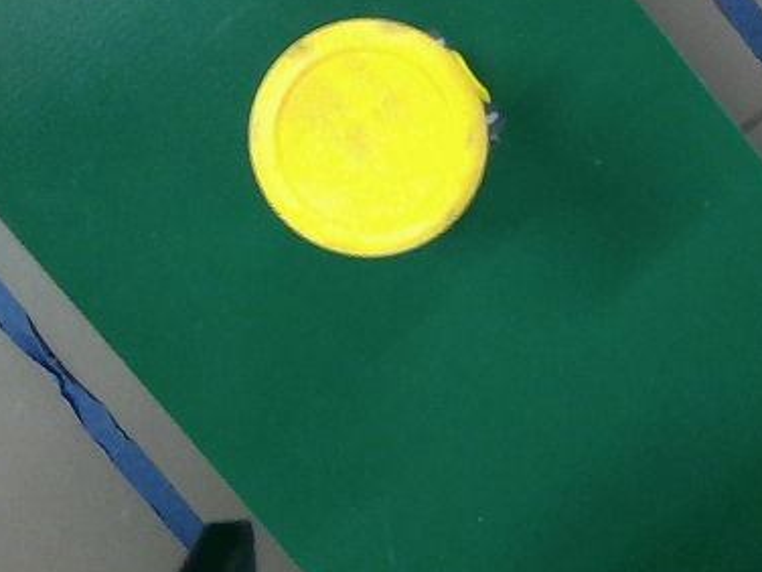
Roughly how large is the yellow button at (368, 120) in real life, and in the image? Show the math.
True size ≈ 4.4 cm
Opposite edges: (368, 19), (368, 256)
Size in pixels = 256 - 19 = 237 px
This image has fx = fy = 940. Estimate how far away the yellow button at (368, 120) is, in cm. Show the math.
Distance from the camera = focal length * true size / size in pixels = 940 * 4.4 / 237 = 17.5 cm
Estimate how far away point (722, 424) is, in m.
0.230
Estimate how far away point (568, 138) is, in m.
0.225
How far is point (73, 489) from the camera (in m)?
0.301
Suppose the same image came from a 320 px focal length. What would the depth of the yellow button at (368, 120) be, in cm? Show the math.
Distance from the camera = focal length * true size / size in pixels = 320 * 4.4 / 237 = 5.9 cm
